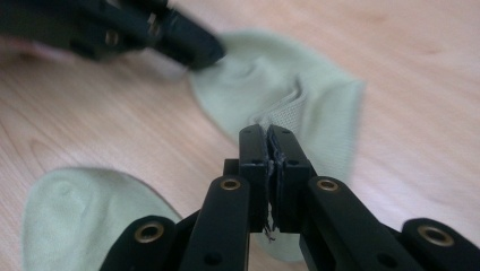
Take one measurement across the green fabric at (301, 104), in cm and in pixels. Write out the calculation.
Real size: about 10.0 cm
Endpoints: (210, 67), (355, 127)
Apparent size = sqrt((355 - 210)^2 + (127 - 67)^2) = 157 px
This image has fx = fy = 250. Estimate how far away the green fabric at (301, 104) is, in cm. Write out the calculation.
Depth = focal length * real size / apparent size = 250 * 10.0 / 157 = 15.9 cm
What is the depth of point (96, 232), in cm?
12.9
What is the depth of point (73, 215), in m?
0.134
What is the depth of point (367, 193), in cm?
14.0
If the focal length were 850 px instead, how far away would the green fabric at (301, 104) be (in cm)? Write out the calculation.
Depth = focal length * real size / apparent size = 850 * 10.0 / 157 = 54.1 cm
